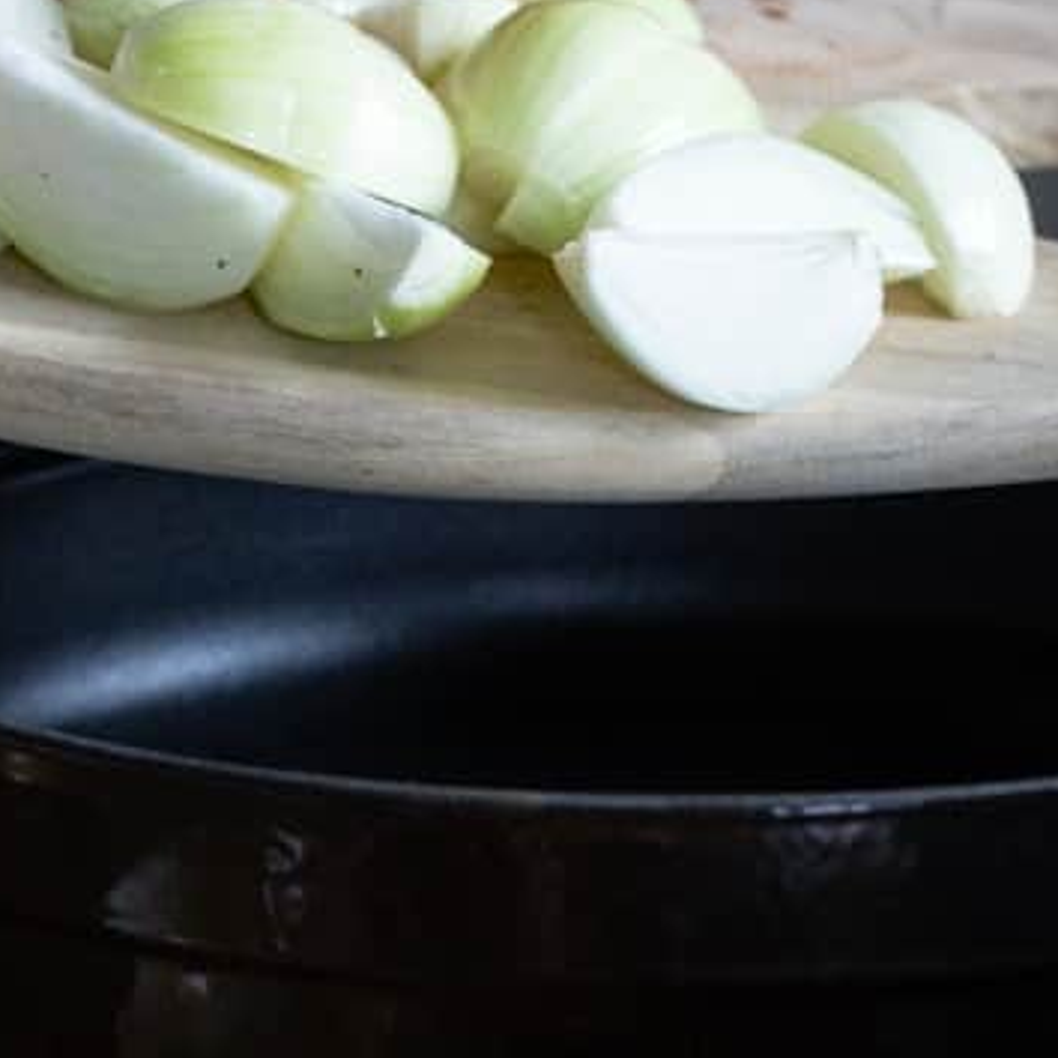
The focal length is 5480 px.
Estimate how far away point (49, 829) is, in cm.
85.8
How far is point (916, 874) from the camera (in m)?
0.830
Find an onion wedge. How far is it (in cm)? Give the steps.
Pixel: (763, 198)
Opposite edges: (620, 180), (919, 222)
Apparent size = sqrt((919 - 620)^2 + (222 - 180)^2) = 302 px
True size: about 5.3 cm
Distance from the camera = focal length * true size / apparent size = 5480 * 5.3 / 302 = 96.2 cm
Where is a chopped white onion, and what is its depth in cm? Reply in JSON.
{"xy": [109, 183], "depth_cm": 96.5}
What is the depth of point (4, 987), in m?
0.888
